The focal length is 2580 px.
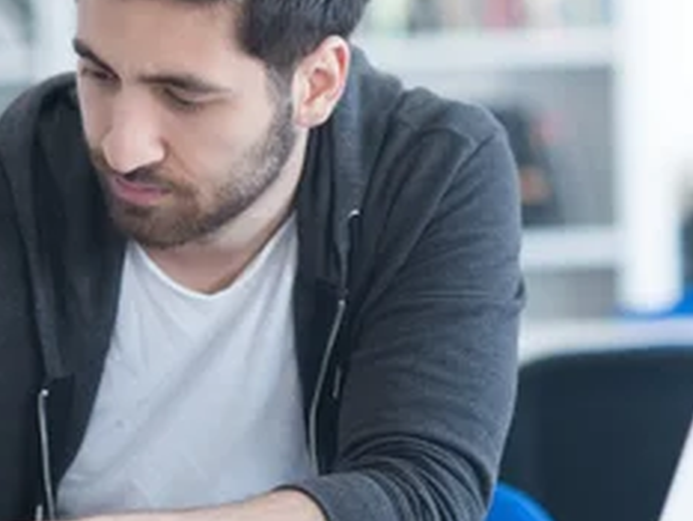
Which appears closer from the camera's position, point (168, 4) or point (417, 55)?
point (168, 4)

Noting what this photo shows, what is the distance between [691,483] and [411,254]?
62 centimetres

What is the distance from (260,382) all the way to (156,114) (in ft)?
0.90

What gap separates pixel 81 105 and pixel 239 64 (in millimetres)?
132

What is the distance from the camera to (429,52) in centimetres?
489

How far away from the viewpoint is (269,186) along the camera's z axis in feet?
6.73

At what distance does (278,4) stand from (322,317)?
0.27m

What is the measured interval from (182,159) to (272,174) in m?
0.10

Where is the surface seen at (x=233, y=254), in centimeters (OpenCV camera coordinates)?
(-9, 0, 214)

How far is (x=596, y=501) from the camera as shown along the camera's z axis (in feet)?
10.0

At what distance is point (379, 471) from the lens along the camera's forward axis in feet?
6.04

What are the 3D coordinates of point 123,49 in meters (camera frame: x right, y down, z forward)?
(-0.17, -0.16, 1.91)

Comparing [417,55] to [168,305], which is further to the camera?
[417,55]

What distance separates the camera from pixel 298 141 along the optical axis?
2.08 meters

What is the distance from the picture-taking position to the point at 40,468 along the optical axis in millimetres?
2121

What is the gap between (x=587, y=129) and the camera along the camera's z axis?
5.05m

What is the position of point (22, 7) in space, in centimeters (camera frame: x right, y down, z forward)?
(-61, -48, 486)

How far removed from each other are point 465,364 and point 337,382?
0.17 metres

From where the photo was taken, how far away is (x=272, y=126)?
78.9 inches

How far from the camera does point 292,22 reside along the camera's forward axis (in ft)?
6.47
